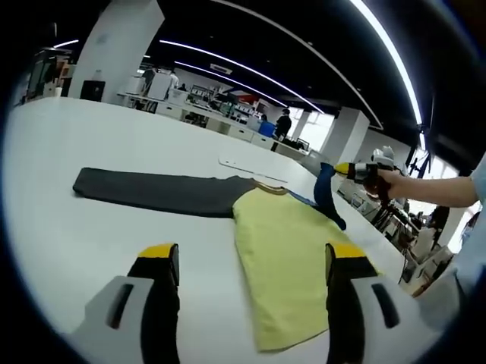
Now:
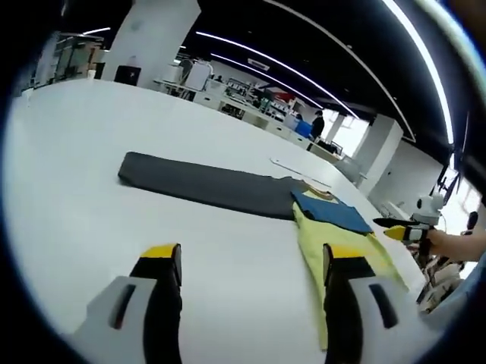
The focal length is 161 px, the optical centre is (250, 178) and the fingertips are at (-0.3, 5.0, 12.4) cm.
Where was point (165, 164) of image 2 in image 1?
[116, 176]
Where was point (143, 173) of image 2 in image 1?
[96, 185]
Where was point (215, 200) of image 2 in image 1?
[161, 205]
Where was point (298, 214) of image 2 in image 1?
[236, 211]
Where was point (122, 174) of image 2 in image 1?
[77, 188]
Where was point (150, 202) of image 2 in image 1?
[102, 211]
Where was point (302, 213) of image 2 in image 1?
[241, 210]
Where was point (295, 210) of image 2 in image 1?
[234, 207]
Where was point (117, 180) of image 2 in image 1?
[71, 193]
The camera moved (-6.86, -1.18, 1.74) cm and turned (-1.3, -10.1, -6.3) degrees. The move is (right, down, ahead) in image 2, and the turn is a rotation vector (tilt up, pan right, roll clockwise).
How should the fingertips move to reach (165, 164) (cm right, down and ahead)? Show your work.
In image 1: (116, 176)
Lens distortion: too large to triangulate
Depth ≈ 25.8 cm
Right of the camera ≈ -15.4 cm
Down from the camera ≈ -2.4 cm
From the fingertips = (right, down, depth) − fingertips = (-15.4, -2.4, 25.8) − (-0.3, 5.0, 12.4) = (-15.1, -7.4, 13.4) cm
Between the fingers? no
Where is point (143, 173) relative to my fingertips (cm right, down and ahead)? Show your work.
In image 1: (96, 185)
Lens distortion: too large to triangulate
Depth ≈ 21.3 cm
Right of the camera ≈ -16.9 cm
Down from the camera ≈ -0.8 cm
From the fingertips = (right, down, depth) − fingertips = (-16.9, -0.8, 21.3) − (-0.3, 5.0, 12.4) = (-16.6, -5.8, 8.9) cm
Between the fingers? no
